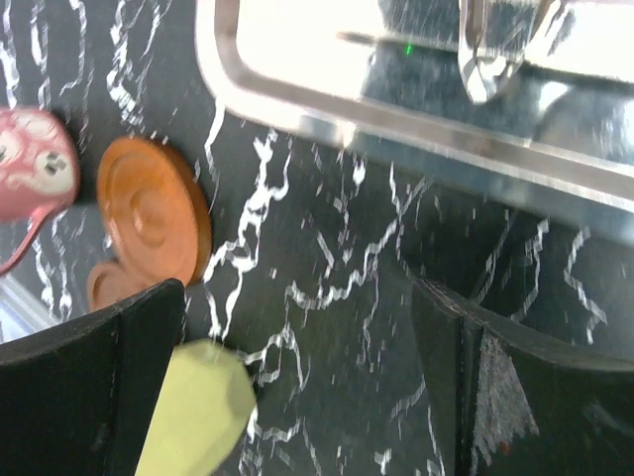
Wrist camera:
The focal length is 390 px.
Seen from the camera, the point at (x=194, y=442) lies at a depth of 21.0 centimetres.
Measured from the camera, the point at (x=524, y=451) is 7.4 centimetres away.
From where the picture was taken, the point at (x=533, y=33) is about 13.1 centimetres away.
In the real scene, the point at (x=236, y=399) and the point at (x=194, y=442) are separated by 3.6 centimetres, point to point.
